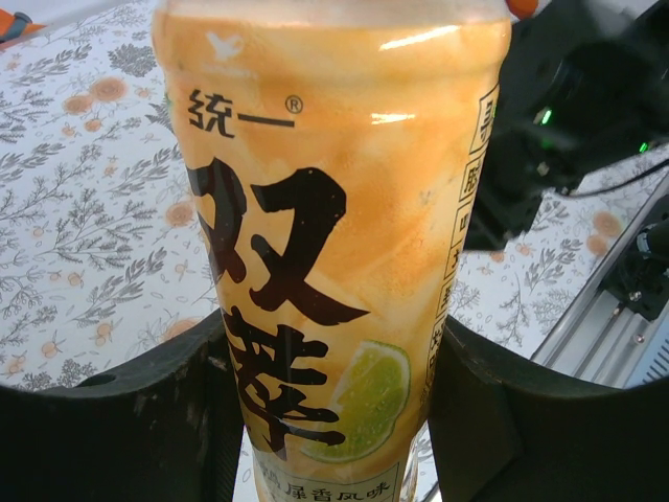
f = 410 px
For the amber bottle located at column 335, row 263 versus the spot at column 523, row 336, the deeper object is the spot at column 523, row 336.
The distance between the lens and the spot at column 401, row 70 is 58 mm.
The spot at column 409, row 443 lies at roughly 112 mm from the camera.
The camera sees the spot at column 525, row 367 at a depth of 83 mm.
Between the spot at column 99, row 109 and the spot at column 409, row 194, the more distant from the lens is the spot at column 99, row 109.
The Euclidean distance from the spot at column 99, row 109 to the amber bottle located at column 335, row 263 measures 534 mm.
